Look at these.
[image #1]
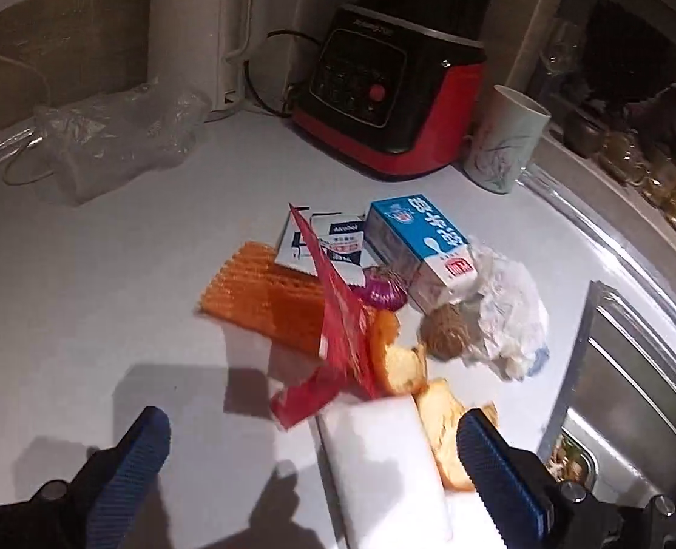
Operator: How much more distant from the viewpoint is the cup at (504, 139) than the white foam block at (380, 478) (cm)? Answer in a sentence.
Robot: The range offset of the cup at (504, 139) beyond the white foam block at (380, 478) is 24.2 cm.
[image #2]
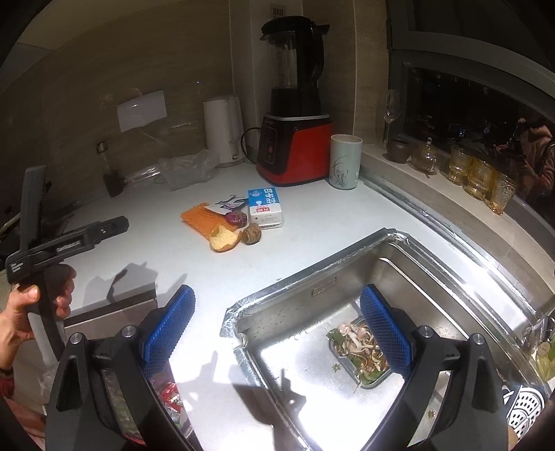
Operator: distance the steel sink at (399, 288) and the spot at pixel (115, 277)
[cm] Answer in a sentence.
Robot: The straight-line distance between the steel sink at (399, 288) and the spot at pixel (115, 277) is 63.3 cm.
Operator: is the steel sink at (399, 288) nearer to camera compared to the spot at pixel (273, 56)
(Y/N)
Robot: Y.
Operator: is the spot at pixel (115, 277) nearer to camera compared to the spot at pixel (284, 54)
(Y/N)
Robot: Y.
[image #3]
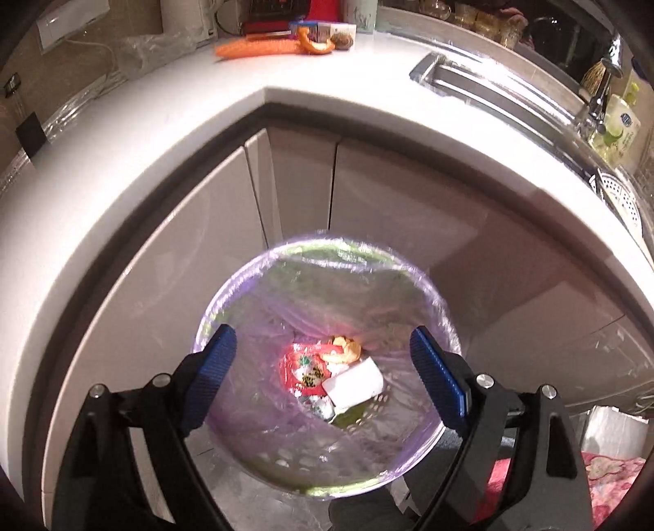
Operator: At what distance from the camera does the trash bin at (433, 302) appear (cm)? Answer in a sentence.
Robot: From the look of it, the trash bin at (433, 302) is 25.0 cm from the camera.
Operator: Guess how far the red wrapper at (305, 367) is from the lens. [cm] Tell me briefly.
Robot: The red wrapper at (305, 367) sits 40.7 cm from the camera.
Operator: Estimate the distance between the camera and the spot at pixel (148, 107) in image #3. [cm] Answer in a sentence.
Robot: Looking through the camera, the spot at pixel (148, 107) in image #3 is about 17.7 cm away.
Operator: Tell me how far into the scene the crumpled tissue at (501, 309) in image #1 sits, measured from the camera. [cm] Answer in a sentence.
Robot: The distance between the lens and the crumpled tissue at (501, 309) in image #1 is 27.5 cm.
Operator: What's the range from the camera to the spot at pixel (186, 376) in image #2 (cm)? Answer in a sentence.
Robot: The range from the camera to the spot at pixel (186, 376) in image #2 is 21.2 cm.
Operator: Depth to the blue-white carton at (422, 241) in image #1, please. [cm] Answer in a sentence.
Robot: Along the camera's viewing axis, the blue-white carton at (422, 241) in image #1 is 30.8 cm out.
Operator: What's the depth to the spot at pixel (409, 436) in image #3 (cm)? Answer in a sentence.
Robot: The range from the camera to the spot at pixel (409, 436) in image #3 is 20.2 cm.
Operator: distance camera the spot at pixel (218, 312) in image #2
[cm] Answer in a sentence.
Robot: From the look of it, the spot at pixel (218, 312) in image #2 is 29.6 cm from the camera.
